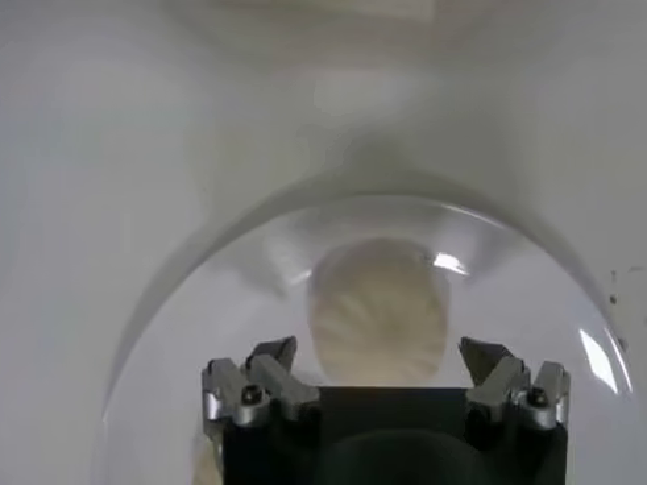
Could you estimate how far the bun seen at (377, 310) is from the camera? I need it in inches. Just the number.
10.0
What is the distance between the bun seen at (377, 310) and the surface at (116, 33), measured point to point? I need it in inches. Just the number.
8.9
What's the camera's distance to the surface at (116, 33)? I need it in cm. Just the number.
26.7
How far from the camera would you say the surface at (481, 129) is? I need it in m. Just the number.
0.265
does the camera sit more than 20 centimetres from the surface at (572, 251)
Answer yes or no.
Yes
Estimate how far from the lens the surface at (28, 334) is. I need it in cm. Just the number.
26.0
